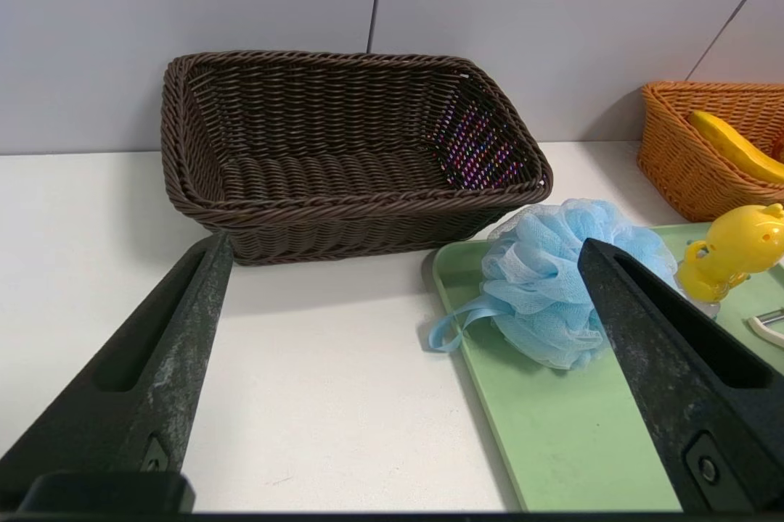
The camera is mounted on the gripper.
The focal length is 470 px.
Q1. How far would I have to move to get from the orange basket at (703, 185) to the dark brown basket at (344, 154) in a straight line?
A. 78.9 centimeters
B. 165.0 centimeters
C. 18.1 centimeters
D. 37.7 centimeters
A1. D.

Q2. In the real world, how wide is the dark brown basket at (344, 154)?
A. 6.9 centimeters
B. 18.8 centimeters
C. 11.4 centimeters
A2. B.

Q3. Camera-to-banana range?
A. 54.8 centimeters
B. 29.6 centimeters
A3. A.

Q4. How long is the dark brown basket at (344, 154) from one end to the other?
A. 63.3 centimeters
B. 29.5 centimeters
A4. B.

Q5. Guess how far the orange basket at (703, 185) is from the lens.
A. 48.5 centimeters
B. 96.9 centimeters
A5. A.

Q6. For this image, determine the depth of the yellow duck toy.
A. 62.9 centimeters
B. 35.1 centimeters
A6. B.

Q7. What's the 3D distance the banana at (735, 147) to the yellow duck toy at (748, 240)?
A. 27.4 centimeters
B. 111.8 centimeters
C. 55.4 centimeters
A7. A.

